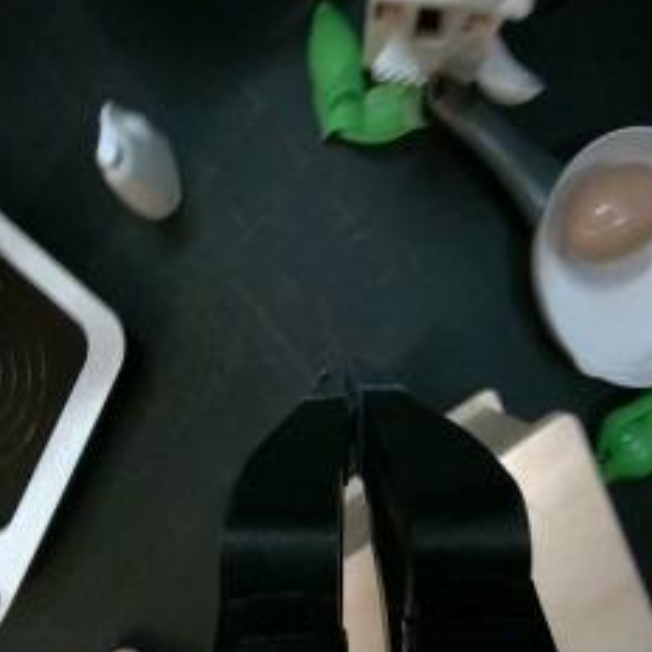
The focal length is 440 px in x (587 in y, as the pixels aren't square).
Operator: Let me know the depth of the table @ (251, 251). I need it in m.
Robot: I'd say 0.260 m.
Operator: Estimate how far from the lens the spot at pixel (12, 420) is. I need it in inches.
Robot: Its depth is about 9.5 in.
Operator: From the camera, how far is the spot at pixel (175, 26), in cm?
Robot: Roughly 26.6 cm from the viewpoint.
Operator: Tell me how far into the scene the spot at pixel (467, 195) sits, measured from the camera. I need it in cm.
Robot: Approximately 25.6 cm.
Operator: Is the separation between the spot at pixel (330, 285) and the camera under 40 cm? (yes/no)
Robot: yes
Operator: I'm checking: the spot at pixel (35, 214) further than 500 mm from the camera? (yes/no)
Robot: no
